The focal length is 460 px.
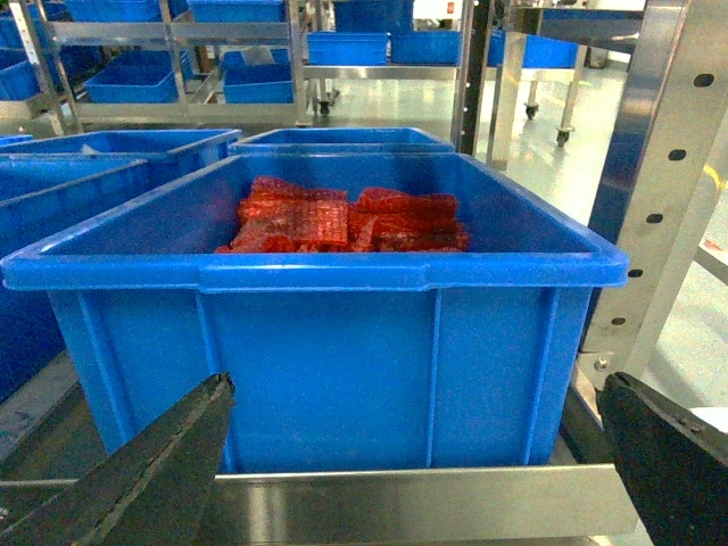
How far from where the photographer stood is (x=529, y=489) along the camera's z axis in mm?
322

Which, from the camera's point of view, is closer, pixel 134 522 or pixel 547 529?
pixel 134 522

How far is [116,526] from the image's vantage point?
62mm

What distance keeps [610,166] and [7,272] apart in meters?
0.406

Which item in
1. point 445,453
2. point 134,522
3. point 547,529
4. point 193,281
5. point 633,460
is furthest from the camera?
point 547,529

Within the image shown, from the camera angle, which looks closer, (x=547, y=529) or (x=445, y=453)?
(x=445, y=453)

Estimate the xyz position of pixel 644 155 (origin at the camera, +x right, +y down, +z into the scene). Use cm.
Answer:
(19.1, -9.0, 31.7)

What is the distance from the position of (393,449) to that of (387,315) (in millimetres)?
100

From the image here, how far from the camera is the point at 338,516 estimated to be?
1.061ft

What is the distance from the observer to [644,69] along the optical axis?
0.306 meters

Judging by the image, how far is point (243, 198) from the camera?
65.6 centimetres

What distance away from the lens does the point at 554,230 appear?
32.7cm

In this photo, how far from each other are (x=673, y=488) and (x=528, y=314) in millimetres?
186

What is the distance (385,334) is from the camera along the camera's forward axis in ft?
0.861

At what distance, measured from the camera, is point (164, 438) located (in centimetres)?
7.6

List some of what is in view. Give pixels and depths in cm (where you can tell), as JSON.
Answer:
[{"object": "blue crate", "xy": [320, 364], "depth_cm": 27.0}, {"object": "glossy pale floor", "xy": [387, 108]}, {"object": "perforated steel post", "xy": [671, 149], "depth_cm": 31.6}]

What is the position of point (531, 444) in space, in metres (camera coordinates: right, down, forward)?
(0.105, 0.107, 0.299)
